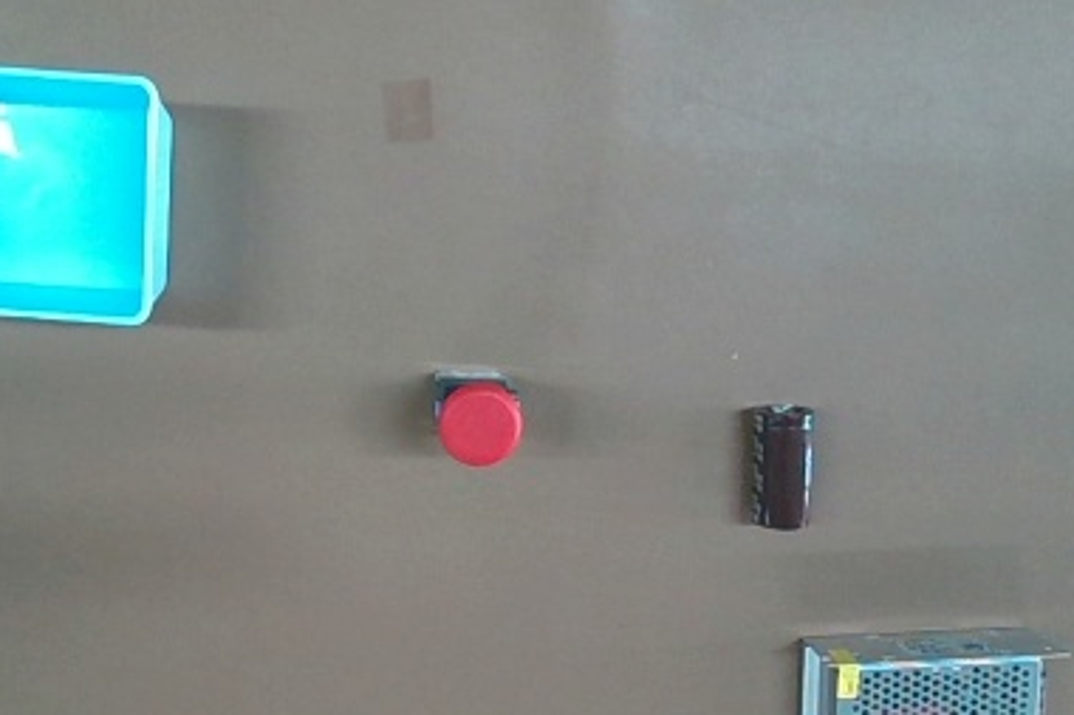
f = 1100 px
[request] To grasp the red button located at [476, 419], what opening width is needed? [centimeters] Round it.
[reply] About 4 cm across.
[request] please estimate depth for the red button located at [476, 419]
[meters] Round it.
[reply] Approximately 0.50 m.
